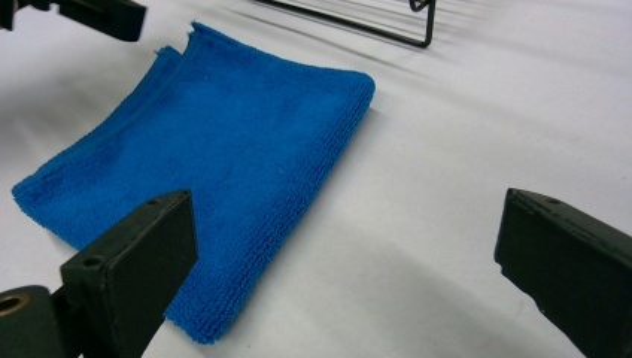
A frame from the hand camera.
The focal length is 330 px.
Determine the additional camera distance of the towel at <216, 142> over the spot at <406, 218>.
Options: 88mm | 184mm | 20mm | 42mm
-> 42mm
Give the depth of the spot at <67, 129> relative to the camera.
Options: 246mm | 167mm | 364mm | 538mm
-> 246mm
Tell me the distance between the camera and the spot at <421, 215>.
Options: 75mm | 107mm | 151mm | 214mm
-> 151mm
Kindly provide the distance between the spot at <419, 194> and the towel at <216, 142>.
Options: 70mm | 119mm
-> 119mm
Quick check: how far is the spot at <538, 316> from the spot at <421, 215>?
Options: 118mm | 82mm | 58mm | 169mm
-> 58mm
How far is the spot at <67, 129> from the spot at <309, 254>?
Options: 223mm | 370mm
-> 223mm
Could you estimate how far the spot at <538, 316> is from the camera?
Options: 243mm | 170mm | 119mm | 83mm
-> 119mm
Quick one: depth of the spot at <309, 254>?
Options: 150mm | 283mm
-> 150mm
